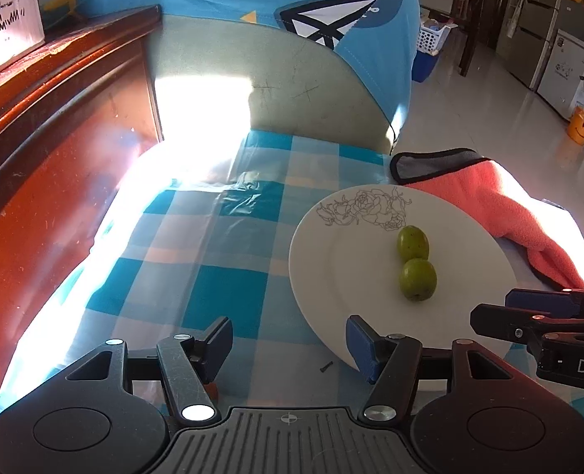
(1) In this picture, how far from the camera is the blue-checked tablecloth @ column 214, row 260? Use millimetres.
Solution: Depth: 248 mm.
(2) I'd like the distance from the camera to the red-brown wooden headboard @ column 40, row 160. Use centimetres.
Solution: Somewhere near 17.8 cm.
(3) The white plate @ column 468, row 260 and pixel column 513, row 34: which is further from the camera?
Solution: Pixel column 513, row 34 is deeper.
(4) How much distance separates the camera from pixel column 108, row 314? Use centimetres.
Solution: That's 20.9 cm.
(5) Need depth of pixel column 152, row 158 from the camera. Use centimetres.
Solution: Approximately 34.0 cm.
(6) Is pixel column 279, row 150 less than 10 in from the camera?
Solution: No.
